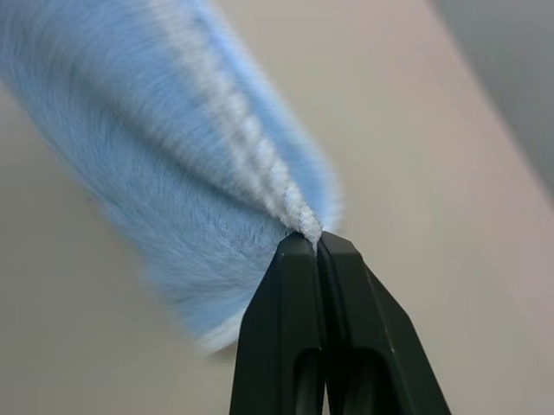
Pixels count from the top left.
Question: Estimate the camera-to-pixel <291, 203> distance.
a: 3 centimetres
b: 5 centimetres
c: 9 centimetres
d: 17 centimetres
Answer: c

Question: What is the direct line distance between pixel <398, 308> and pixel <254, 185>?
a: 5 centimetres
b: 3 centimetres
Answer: a

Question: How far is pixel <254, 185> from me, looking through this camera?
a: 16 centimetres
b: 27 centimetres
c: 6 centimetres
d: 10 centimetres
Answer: d

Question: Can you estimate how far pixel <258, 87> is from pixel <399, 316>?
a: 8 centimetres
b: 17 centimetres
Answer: b

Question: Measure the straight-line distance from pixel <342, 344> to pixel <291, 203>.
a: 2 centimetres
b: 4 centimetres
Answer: b

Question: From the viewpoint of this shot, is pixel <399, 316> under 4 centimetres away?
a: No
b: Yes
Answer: a

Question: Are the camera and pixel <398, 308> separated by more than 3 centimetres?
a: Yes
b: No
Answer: a

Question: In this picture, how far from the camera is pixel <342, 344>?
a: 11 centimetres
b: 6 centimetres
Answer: b

